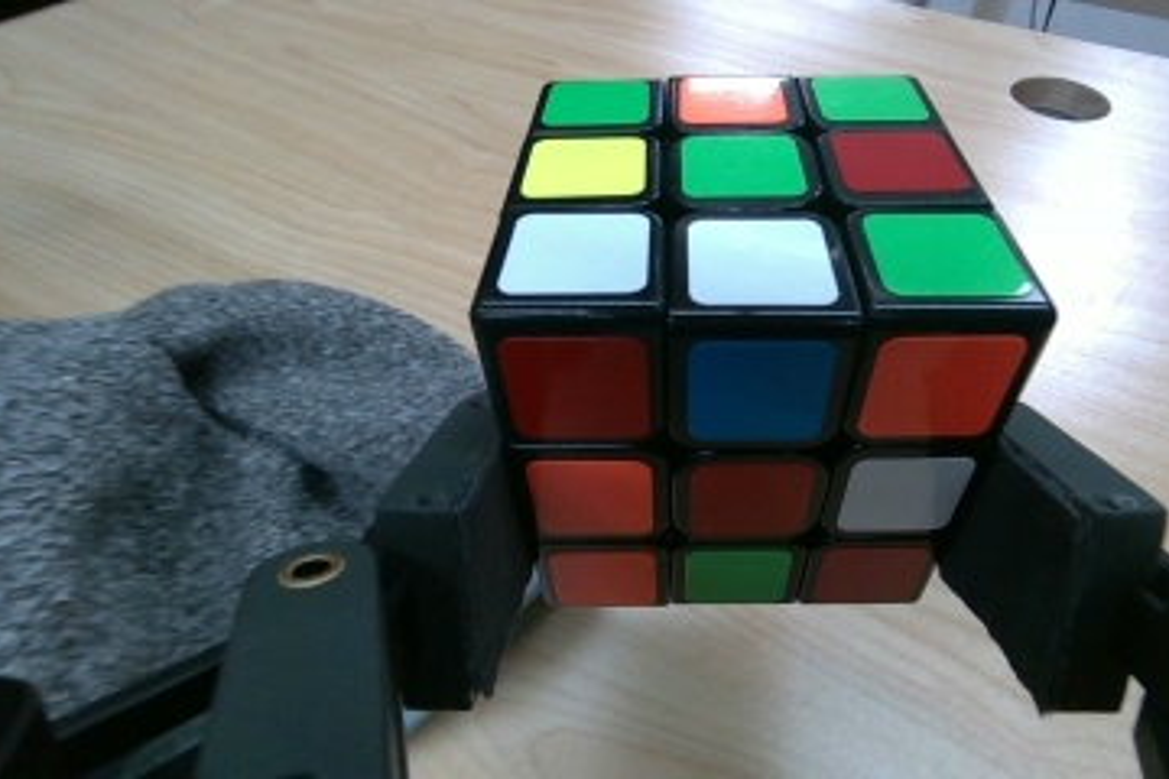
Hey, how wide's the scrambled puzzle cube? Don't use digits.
Six centimetres
